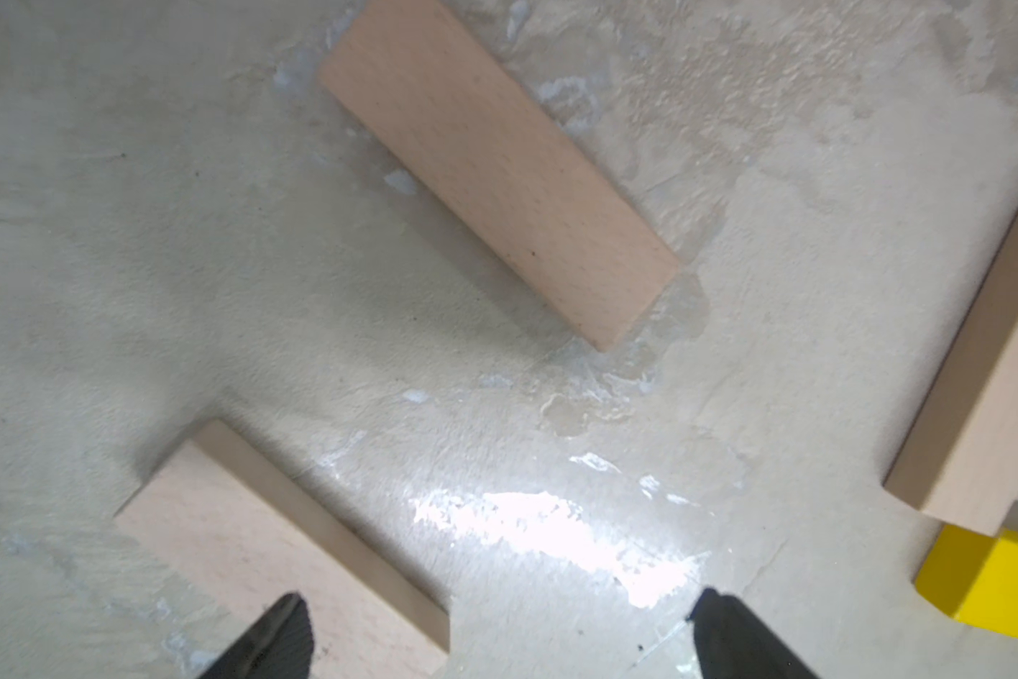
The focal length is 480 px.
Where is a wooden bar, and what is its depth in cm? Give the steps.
Pixel: (410, 72)
Opposite edges: (452, 210), (546, 116)
Apparent size = √((546 - 452)² + (210 - 116)²) = 133 px
Actual size ≈ 2.9 cm
Distance = focal length · actual size / apparent size = 480 · 2.9 / 133 = 10.5 cm
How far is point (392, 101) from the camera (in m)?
0.105
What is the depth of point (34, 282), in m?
0.118
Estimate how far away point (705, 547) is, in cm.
15.5
